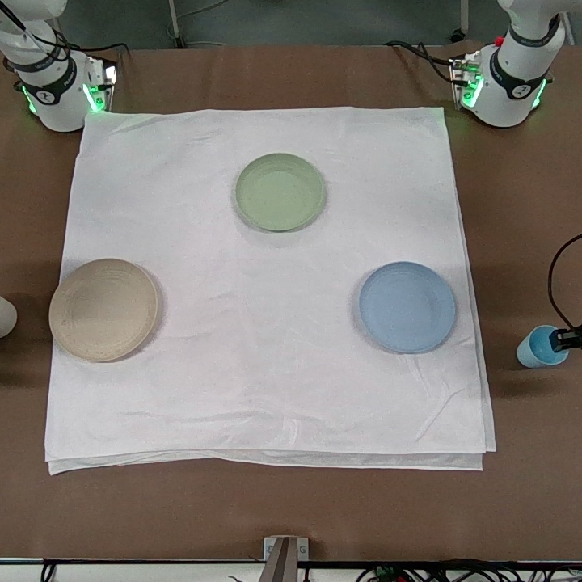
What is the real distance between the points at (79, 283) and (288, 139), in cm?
57.3
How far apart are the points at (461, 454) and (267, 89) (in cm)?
94.5
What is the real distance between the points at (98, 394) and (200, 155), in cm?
58.0
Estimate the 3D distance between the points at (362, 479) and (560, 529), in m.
0.363
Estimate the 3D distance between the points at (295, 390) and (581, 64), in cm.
109.7
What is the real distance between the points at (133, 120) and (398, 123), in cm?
63.9
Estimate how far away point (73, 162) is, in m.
1.251
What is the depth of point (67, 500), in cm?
100.1
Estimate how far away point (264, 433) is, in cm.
101.6
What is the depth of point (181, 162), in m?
1.244
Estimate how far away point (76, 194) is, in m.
1.212
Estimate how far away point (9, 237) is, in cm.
119.9
